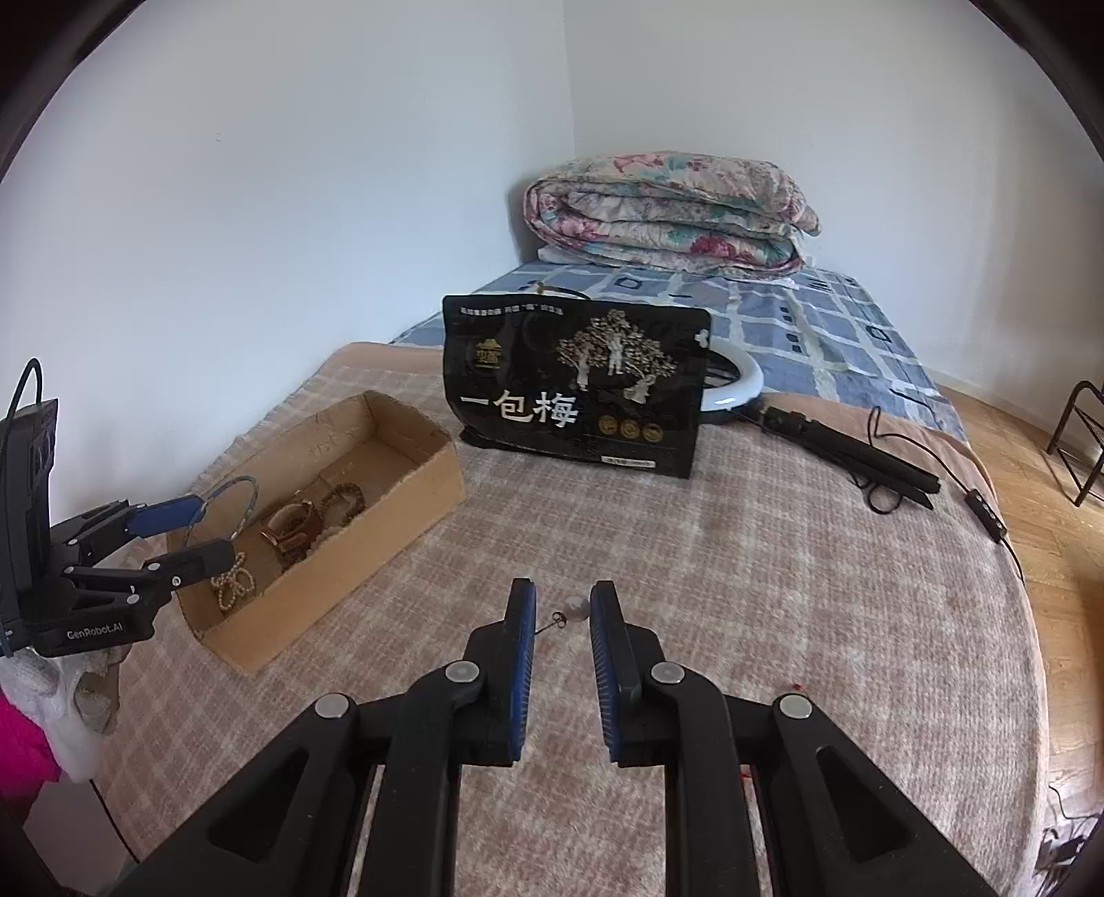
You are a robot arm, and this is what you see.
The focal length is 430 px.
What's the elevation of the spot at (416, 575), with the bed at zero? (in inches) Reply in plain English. Relative to the bed, the height of the spot at (416, 575) is 0.0 inches.
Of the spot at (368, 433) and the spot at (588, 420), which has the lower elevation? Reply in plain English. Of the spot at (368, 433) and the spot at (588, 420), the spot at (368, 433) is lower.
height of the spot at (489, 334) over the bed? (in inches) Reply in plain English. The spot at (489, 334) is 4.6 inches above the bed.
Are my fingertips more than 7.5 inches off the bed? no
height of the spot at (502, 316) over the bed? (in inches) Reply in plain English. Measured up from the bed, the spot at (502, 316) is at 5.2 inches.
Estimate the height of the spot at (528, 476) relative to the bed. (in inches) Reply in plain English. Relative to the bed, the height of the spot at (528, 476) is 0.0 inches.
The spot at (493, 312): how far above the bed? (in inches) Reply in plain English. The spot at (493, 312) is 5.3 inches above the bed.
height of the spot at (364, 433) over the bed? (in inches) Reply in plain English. Measured up from the bed, the spot at (364, 433) is at 0.8 inches.
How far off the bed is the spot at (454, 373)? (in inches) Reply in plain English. Measured up from the bed, the spot at (454, 373) is at 3.2 inches.
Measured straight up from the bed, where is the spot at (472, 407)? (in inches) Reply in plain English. The spot at (472, 407) is 2.0 inches above the bed.
